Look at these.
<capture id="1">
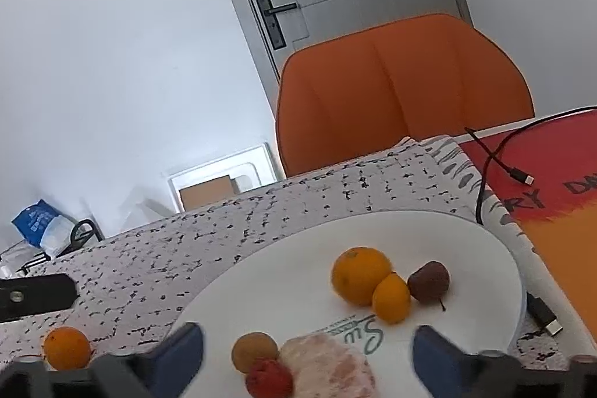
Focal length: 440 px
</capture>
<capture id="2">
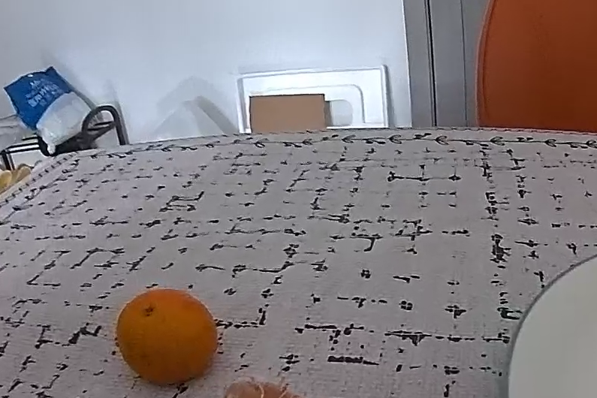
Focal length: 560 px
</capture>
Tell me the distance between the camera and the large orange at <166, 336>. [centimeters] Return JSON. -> {"value_cm": 22.0}
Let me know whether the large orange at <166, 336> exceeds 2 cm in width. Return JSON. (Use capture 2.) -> {"value": true}
